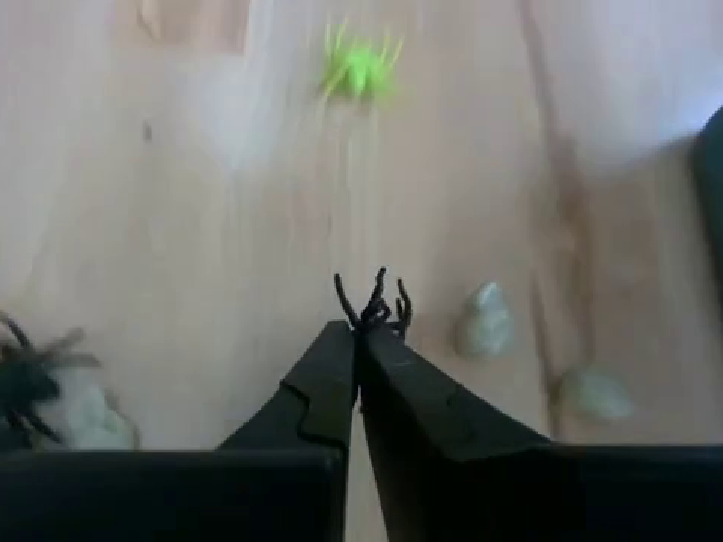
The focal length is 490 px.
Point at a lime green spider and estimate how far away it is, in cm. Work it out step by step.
Pixel: (359, 66)
Edge pixels: (328, 60), (396, 62)
Apparent size = √((396 - 328)² + (62 - 60)²) = 68 px
True size ≈ 2.2 cm
Distance = focal length × true size / apparent size = 490 × 2.2 / 68 = 15.9 cm
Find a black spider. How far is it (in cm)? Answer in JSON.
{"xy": [372, 322], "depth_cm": 11.0}
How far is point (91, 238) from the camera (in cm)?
12.5
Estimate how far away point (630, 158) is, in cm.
16.1
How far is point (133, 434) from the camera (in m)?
0.111
